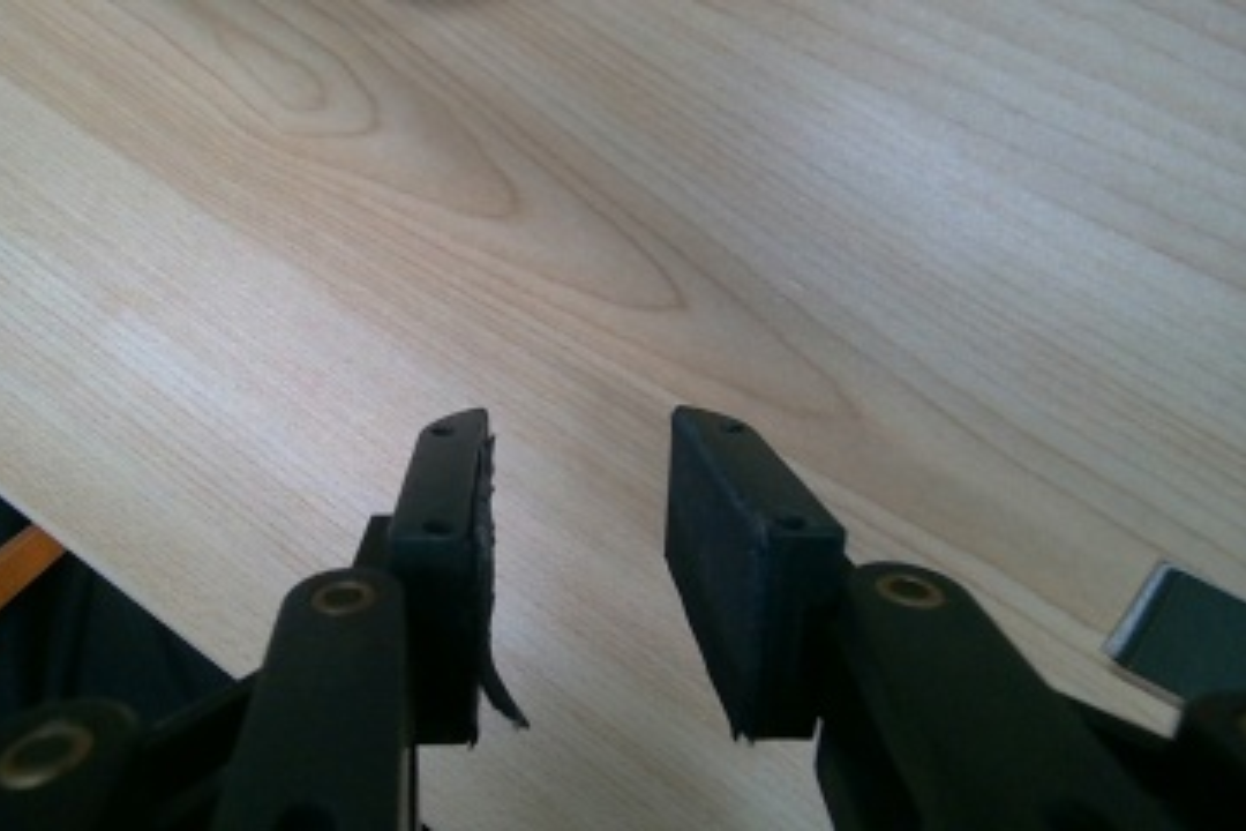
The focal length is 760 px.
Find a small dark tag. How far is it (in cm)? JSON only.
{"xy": [1192, 631], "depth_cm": 13.9}
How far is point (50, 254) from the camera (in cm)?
17.5
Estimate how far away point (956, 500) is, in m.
0.146
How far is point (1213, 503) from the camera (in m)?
0.139
